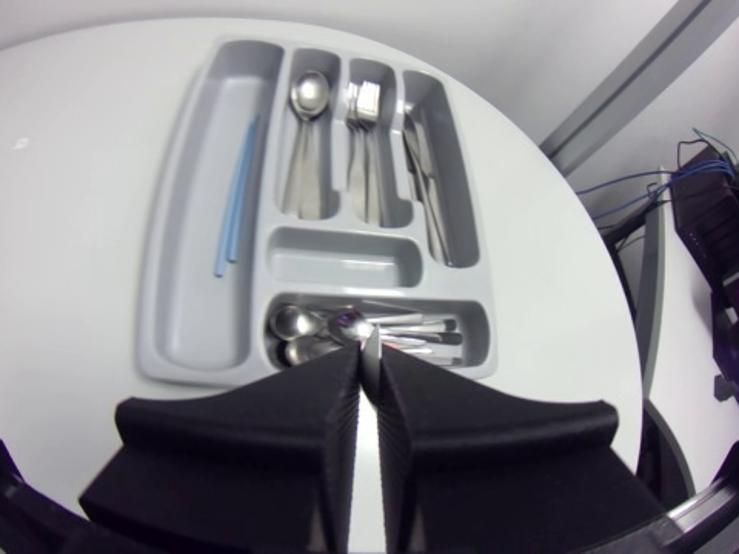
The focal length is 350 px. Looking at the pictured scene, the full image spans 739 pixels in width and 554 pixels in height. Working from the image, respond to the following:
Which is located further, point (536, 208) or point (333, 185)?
point (536, 208)

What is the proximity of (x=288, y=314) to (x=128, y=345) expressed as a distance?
0.449 ft

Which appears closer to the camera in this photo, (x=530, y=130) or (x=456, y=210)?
(x=456, y=210)

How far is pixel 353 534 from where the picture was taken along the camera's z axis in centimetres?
22.7

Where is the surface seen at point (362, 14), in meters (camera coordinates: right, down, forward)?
(-0.012, -0.426, 0.453)

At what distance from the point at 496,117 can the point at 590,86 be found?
38.6cm

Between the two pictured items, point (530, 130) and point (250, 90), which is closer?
point (250, 90)

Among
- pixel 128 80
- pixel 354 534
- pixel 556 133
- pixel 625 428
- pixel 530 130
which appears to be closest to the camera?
pixel 354 534

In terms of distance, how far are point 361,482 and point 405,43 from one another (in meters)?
0.644

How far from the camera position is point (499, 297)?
35.6cm

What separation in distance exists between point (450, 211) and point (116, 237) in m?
0.329

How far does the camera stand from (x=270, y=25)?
0.414 meters

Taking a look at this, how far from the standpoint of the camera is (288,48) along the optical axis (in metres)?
0.318

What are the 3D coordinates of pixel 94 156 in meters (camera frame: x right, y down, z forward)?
(-0.286, -0.121, 0.264)

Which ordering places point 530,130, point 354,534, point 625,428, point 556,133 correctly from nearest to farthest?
point 354,534, point 625,428, point 556,133, point 530,130

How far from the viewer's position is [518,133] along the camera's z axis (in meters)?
0.492

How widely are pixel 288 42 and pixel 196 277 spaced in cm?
27.6

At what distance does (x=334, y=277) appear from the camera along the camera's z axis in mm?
292

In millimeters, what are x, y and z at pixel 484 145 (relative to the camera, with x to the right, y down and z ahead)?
(161, -183, 447)

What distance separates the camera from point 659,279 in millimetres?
528

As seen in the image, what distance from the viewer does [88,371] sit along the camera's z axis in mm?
206

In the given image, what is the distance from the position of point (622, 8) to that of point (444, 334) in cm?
71.2

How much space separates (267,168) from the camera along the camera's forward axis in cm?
26.5
